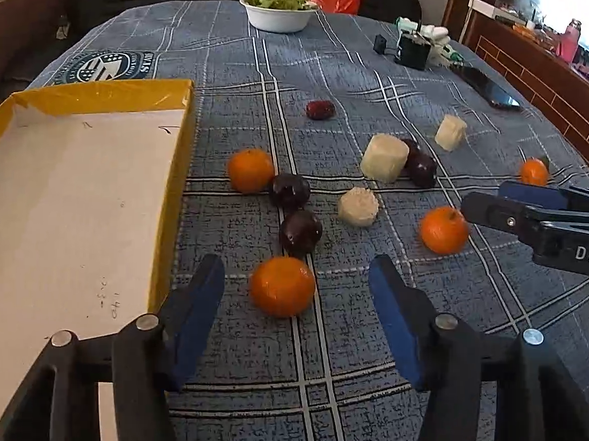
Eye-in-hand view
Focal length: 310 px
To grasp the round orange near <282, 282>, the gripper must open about 3.6 cm.
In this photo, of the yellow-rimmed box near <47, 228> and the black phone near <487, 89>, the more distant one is the black phone.
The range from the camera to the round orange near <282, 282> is 15.8 cm.
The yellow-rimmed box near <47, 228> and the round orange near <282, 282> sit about 17.9 cm from each other.
